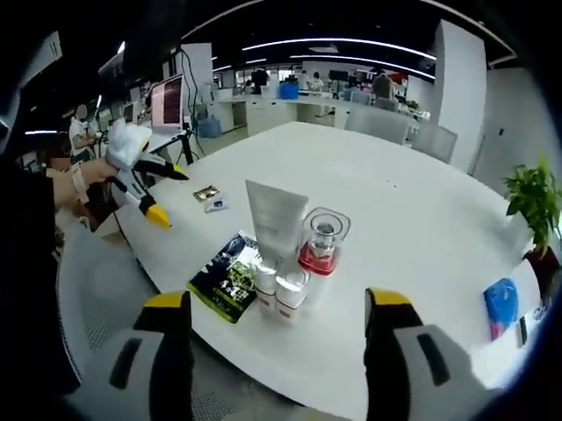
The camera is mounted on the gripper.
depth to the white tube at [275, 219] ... 6.6 inches
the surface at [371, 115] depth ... 38.8 inches
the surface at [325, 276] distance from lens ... 6.4 inches
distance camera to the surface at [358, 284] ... 10.5 inches
